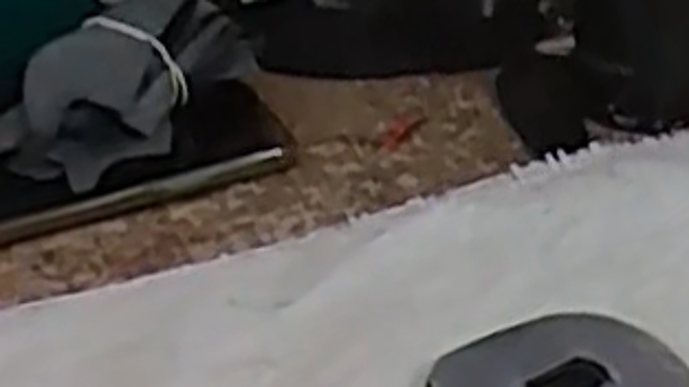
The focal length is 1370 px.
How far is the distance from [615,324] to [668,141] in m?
0.141

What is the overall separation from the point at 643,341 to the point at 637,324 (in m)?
0.020

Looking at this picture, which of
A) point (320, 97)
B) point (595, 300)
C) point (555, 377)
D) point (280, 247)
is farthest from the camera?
point (320, 97)

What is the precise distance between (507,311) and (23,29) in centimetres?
29.0

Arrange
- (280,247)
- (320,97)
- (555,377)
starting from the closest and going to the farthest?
1. (555,377)
2. (280,247)
3. (320,97)

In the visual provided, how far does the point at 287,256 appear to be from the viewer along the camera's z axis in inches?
21.63

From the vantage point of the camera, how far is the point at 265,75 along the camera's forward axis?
0.676 metres

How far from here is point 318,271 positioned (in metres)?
0.537

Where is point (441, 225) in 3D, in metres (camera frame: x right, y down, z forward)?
(0.038, 0.013, 0.544)

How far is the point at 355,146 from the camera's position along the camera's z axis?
24.50 inches

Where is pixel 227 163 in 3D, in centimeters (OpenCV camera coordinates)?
(-5.0, -1.3, 59.5)

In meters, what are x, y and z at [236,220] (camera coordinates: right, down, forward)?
(-0.045, 0.011, 0.574)

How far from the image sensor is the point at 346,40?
713mm

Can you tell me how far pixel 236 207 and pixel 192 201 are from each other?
0.019 meters

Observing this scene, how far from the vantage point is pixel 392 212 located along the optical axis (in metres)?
0.559

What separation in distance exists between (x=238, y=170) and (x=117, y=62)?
72mm

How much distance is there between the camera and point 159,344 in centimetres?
49.4

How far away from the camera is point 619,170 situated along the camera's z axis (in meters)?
0.570

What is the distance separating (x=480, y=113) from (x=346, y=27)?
0.353 ft

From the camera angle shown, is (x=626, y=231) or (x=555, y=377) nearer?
(x=555, y=377)

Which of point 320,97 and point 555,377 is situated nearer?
point 555,377

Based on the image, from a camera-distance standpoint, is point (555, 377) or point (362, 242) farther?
point (362, 242)

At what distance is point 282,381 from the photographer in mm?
478
